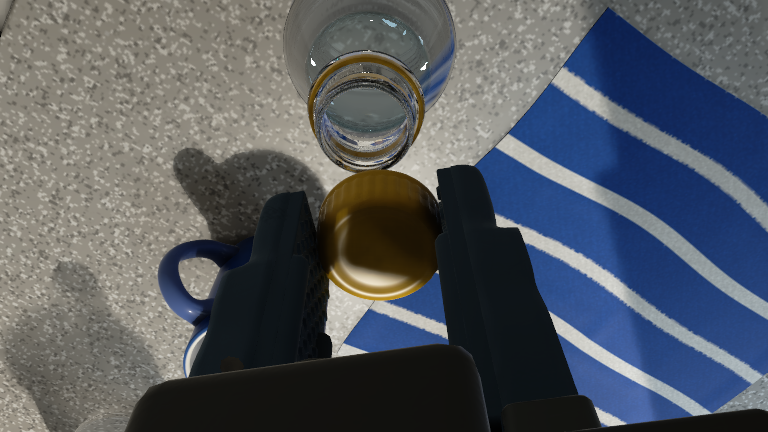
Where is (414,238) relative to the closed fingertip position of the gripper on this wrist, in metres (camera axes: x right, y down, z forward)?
(0.008, 0.003, -0.011)

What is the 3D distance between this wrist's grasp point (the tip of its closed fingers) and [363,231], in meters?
0.01

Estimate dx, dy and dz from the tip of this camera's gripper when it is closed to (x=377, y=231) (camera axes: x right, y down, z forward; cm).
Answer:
(0.0, 0.1, -1.3)

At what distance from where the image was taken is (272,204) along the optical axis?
14.7cm

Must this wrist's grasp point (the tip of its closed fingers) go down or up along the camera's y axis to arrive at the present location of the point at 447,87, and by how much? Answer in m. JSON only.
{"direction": "up", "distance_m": 0.080}

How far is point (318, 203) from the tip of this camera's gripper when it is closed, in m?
0.26

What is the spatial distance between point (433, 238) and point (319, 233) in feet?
0.09

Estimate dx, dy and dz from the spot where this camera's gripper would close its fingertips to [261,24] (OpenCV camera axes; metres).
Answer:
(-0.069, -0.112, 0.198)

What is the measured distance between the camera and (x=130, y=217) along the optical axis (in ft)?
1.38

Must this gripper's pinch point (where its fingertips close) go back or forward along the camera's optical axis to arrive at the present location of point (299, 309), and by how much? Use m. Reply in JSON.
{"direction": "back", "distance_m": 0.042}

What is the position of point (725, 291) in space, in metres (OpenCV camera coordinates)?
(0.246, 0.054, 0.451)

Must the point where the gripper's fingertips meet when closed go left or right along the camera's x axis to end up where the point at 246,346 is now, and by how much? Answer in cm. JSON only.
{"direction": "left", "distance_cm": 2.2}

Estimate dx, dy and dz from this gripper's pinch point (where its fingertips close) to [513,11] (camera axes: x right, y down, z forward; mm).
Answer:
(74, -118, 195)

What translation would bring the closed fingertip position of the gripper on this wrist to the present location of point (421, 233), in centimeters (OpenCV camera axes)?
(1.0, 0.2, -1.2)

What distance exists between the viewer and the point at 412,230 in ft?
0.48

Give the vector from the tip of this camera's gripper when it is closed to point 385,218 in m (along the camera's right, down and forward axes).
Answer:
(0.001, -0.002, -0.014)

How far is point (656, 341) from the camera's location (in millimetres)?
475

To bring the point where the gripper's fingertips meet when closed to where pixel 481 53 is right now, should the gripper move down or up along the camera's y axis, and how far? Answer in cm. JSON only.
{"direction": "up", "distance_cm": 9.7}

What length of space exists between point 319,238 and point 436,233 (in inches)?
1.08

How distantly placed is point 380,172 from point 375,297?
3.1cm
